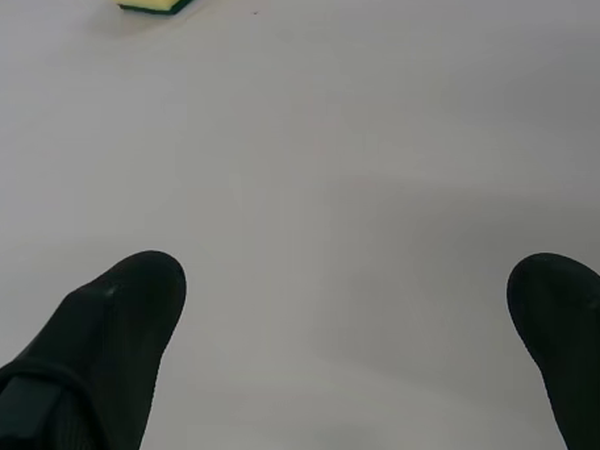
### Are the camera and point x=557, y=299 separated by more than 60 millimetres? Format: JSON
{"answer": true}

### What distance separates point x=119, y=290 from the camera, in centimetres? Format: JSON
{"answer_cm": 7.9}

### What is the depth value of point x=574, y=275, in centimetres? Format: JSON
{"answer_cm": 8.5}

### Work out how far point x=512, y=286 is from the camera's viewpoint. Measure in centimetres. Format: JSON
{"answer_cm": 10.1}

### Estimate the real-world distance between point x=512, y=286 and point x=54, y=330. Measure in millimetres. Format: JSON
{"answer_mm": 82}

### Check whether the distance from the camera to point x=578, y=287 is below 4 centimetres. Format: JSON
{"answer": false}

